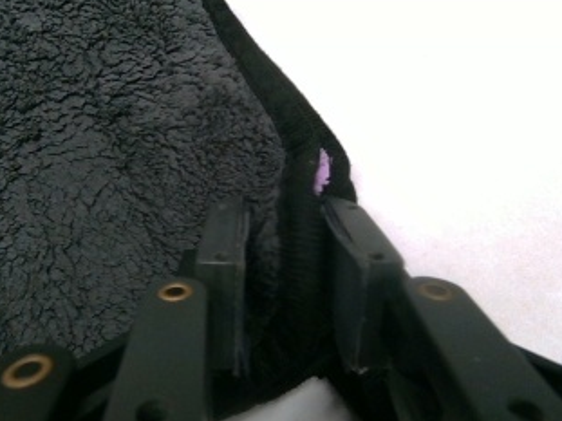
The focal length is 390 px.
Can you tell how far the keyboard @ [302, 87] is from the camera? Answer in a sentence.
No keyboard in view, so I can't say.
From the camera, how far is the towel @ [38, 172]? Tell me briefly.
9.1 cm.
